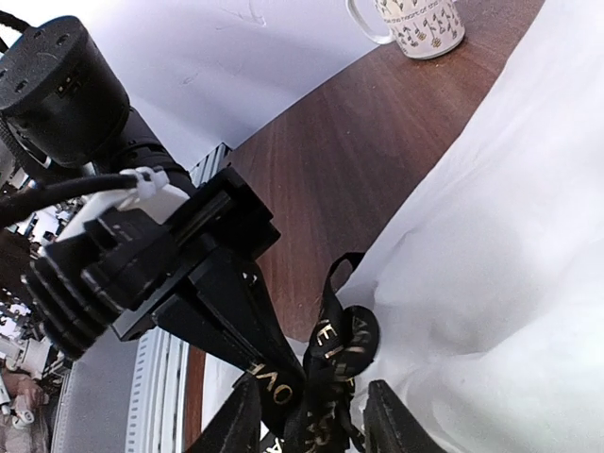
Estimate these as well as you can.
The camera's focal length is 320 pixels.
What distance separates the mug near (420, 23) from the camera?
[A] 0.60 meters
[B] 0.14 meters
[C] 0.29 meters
C
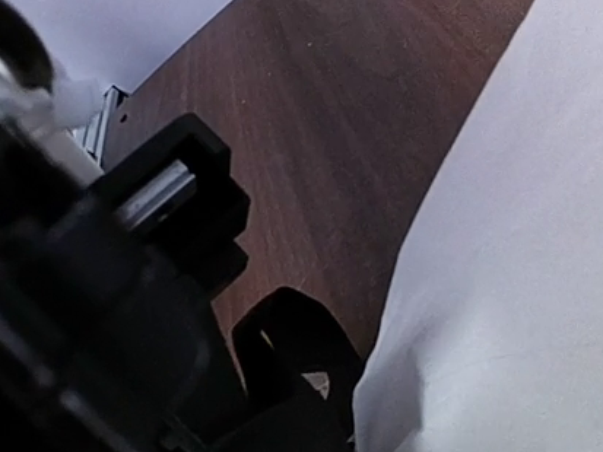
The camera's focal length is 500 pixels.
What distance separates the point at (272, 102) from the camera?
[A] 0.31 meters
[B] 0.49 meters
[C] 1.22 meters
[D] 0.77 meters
A
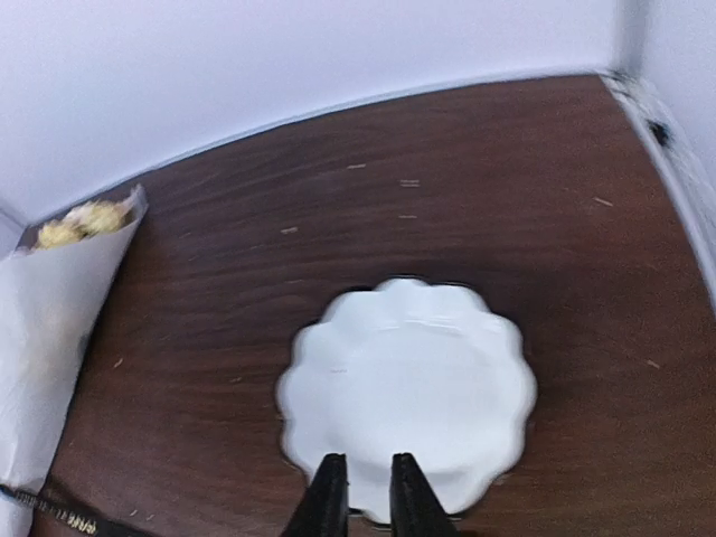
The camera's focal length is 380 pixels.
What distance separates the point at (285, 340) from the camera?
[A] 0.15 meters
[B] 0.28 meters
B
